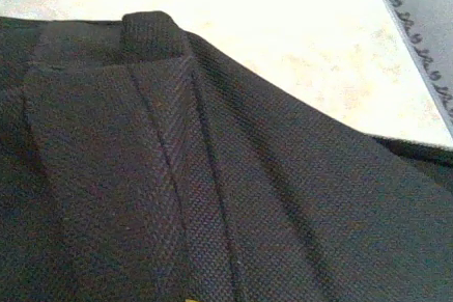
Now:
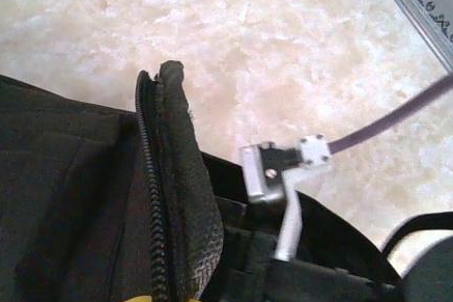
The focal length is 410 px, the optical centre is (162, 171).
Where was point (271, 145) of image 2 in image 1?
moved
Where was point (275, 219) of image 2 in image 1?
moved
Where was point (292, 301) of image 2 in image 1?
moved
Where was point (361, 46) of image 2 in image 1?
[368, 74]
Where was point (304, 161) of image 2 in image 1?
moved
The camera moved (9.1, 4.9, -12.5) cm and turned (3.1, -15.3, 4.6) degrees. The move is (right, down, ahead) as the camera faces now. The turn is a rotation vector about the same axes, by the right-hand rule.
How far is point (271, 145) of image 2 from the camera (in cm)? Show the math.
Same point in image 1: it moved, so can't triangulate
Depth ≈ 25.3 cm
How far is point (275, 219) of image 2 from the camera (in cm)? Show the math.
Same point in image 1: it moved, so can't triangulate
Depth ≈ 25.0 cm
